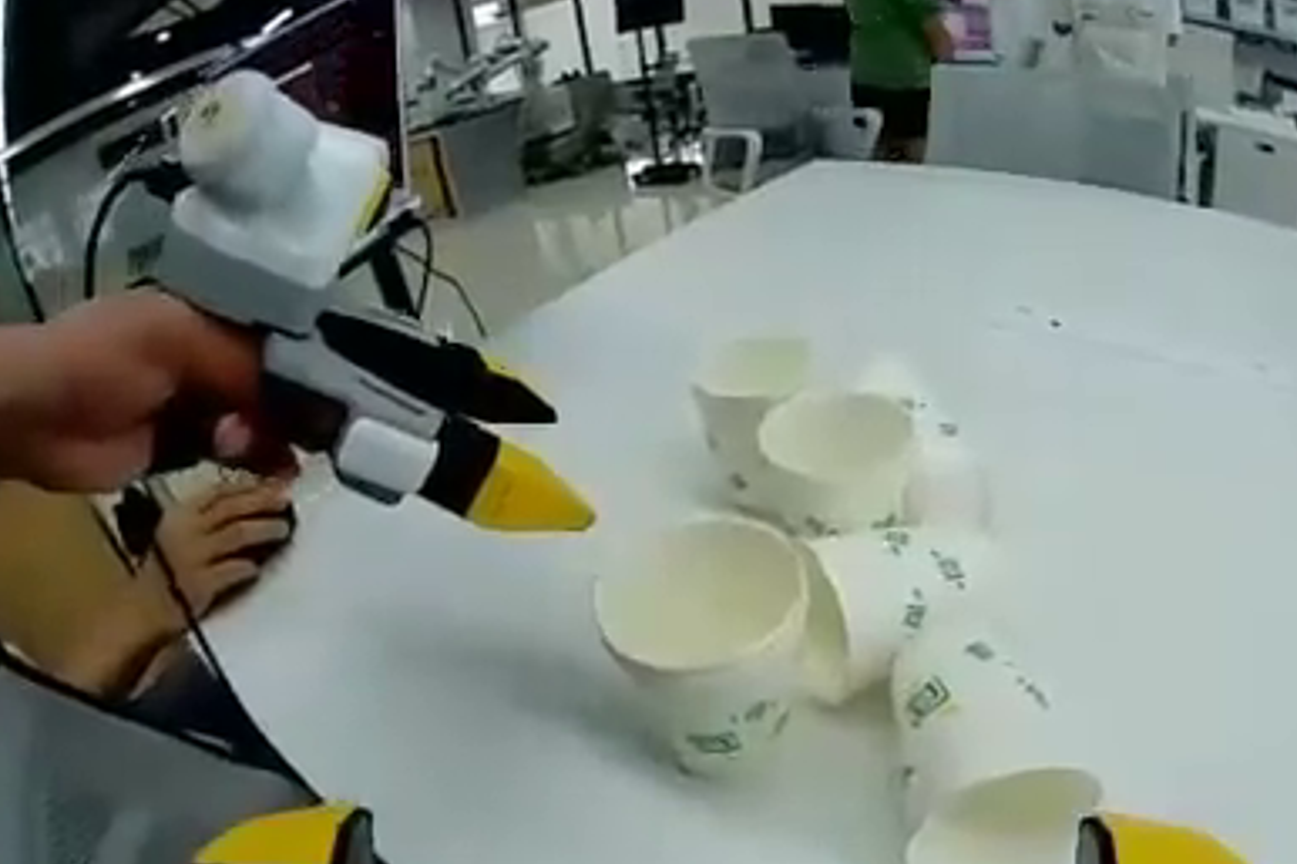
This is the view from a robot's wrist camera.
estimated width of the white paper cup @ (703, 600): 0.062 meters
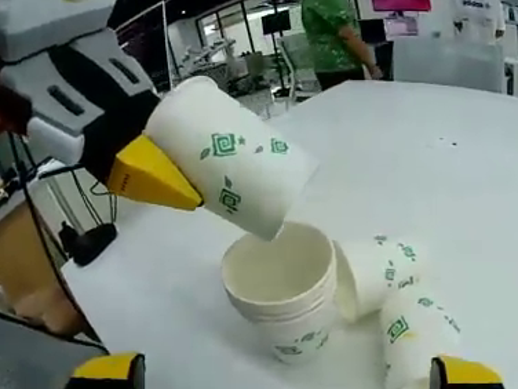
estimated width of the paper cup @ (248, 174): 0.049 meters
